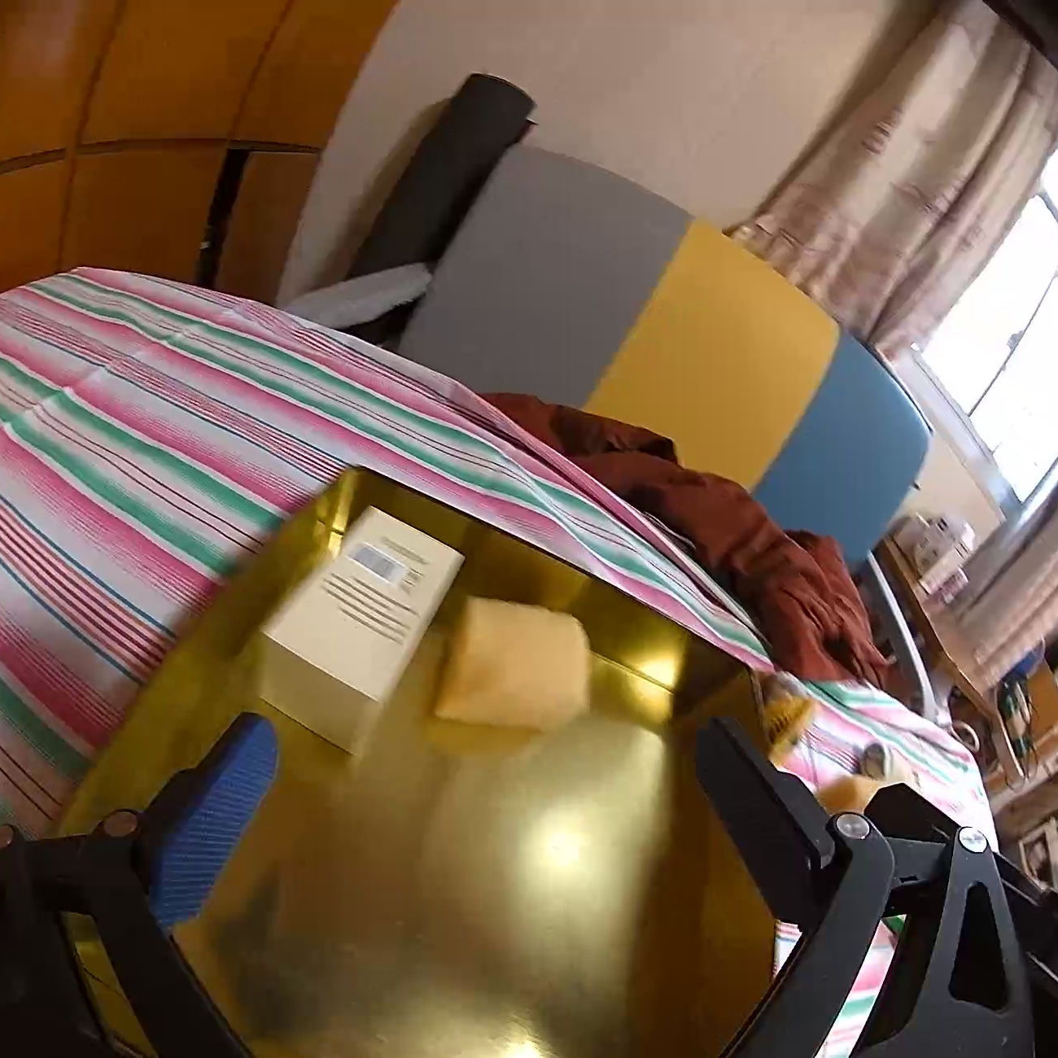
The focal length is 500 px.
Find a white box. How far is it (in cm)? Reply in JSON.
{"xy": [366, 627], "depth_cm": 19.5}
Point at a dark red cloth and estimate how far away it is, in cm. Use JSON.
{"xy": [732, 505], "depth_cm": 45.7}
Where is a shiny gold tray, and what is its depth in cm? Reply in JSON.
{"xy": [529, 854], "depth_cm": 20.7}
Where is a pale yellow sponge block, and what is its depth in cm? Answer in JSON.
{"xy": [516, 664], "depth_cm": 23.7}
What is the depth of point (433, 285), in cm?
84.8
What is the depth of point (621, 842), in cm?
22.7
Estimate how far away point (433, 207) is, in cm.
83.2
